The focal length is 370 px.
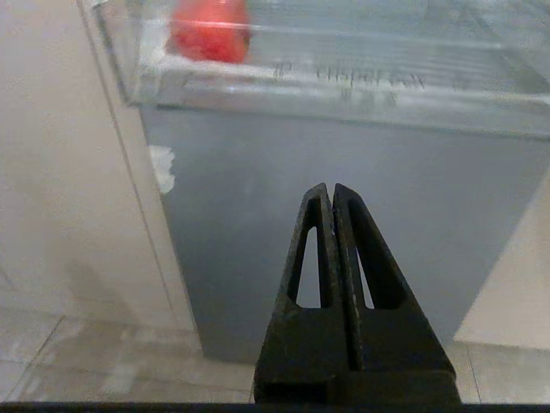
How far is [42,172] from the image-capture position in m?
0.759

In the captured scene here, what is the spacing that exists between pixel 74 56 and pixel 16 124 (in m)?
0.194

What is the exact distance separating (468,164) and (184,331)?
0.911 metres

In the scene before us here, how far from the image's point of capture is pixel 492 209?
0.636 m

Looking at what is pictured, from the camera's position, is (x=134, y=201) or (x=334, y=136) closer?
(x=334, y=136)

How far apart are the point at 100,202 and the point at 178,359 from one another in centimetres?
51.8

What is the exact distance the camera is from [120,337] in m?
1.118

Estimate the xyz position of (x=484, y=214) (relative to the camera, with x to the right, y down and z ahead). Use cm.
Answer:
(38.1, 1.4, 64.4)

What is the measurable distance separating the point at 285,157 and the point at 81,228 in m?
0.534

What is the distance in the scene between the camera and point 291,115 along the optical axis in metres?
0.552

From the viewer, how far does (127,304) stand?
1.060 m

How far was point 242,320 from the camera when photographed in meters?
0.937

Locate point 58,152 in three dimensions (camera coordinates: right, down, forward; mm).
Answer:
(-406, -102, 720)

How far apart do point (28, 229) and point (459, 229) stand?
933mm

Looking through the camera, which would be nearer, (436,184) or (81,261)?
(436,184)

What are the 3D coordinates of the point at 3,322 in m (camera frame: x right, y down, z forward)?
(-0.830, 0.355, 1.183)

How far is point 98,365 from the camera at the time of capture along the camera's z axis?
1.062 m

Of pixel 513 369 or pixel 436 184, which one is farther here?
pixel 513 369

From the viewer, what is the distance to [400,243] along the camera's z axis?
709 mm

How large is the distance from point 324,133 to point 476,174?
0.874 ft

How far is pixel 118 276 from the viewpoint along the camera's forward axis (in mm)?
973
